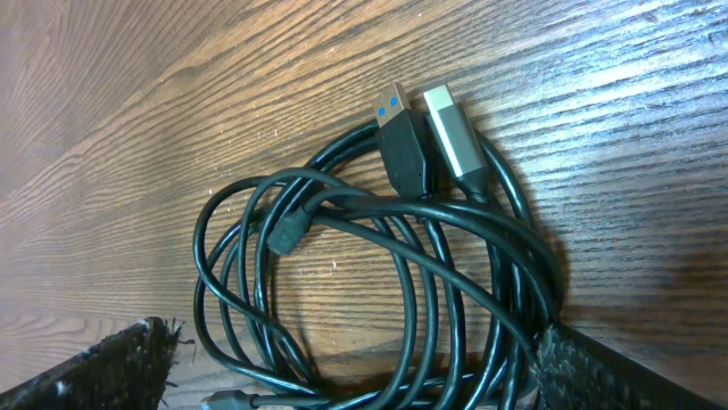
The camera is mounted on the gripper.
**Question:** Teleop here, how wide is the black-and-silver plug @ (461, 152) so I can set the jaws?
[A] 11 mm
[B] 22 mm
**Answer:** [A]

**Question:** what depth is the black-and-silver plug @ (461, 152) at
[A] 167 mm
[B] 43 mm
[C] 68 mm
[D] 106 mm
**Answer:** [D]

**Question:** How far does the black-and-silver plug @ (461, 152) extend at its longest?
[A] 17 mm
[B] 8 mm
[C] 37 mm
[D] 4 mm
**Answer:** [C]

